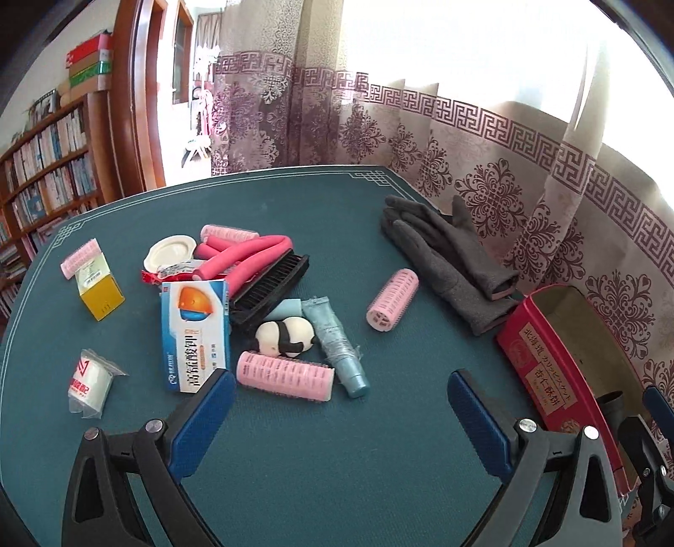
[request] Which sits closer to the camera, the pink curler at (286, 376) or the spot at (384, 273), in this frame?
[reply] The pink curler at (286, 376) is closer to the camera.
[request] Which sits closer to the camera, the spot at (447, 354) or the spot at (185, 345), in this frame?
[reply] The spot at (185, 345) is closer to the camera.
[request] Which sits closer to the camera, the spot at (463, 477) or the spot at (354, 264), in this frame?
[reply] The spot at (463, 477) is closer to the camera.
[request] From where this photo was taken, how far away is the spot at (494, 125)? A rough figure will do.
[reply] About 284 mm.
[request] Estimate the camera's range to the spot at (465, 284). A rough figure will do.
[reply] It's roughly 258 mm from the lens.
[request] Not the pixel distance, the real one: how far is the spot at (447, 354) from the pink curler at (286, 376)? A rough figure will do.
[reply] My estimate is 151 mm.
[request] Checking: how far is the spot at (494, 125) from the spot at (354, 264)? A rough figure will do.
[reply] ~319 mm
